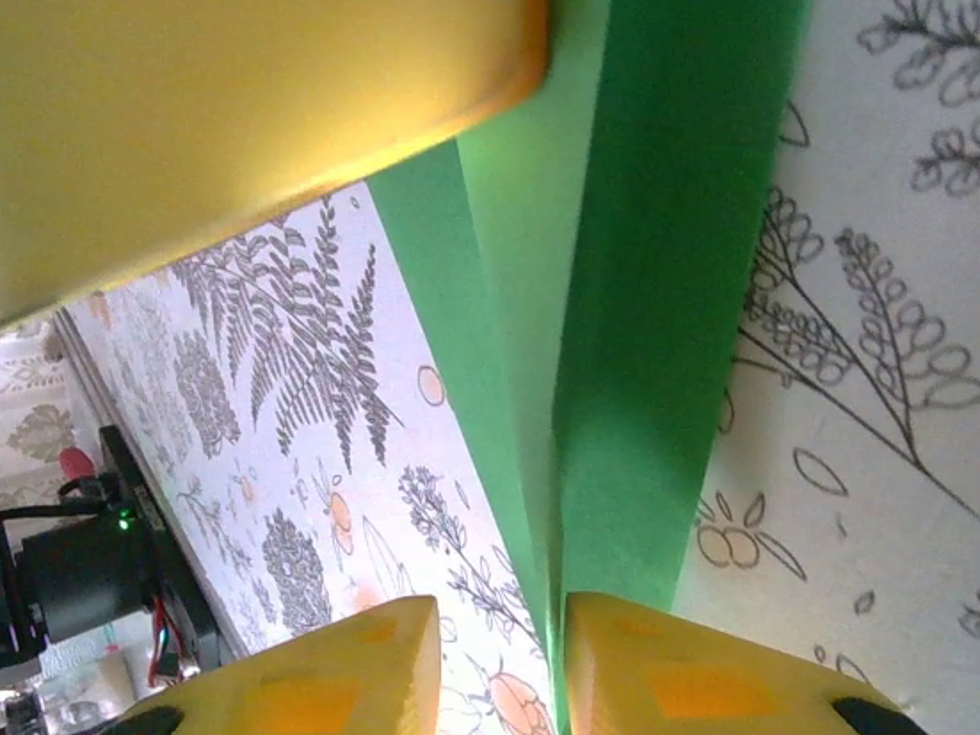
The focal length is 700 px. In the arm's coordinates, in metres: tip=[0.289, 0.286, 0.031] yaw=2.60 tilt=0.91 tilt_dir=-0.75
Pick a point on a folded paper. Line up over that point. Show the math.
Folded paper: at (667, 289)
Where the gripper would land: (581, 584)
Gap right in the image: about 0.013 m
Gap up in the image: about 0.045 m
Image right, in the arm's axes = (cos(yaw), sin(yaw)) = (cos(2.60), sin(2.60)) = (-0.857, 0.516)
Image up, in the arm's axes = (-sin(yaw), cos(yaw)) = (-0.516, -0.857)
Move = gap right * image right + gap up * image up = 0.013 * (-0.857, 0.516) + 0.045 * (-0.516, -0.857) = (-0.034, -0.032) m
New position = tip + move = (0.289, 0.286) + (-0.034, -0.032) = (0.255, 0.254) m
Distance to move = sqrt((-0.034)^2 + (-0.032)^2) = 0.047 m
Already lined up (within 0.02 m)? 0.047 >= 0.02, so no
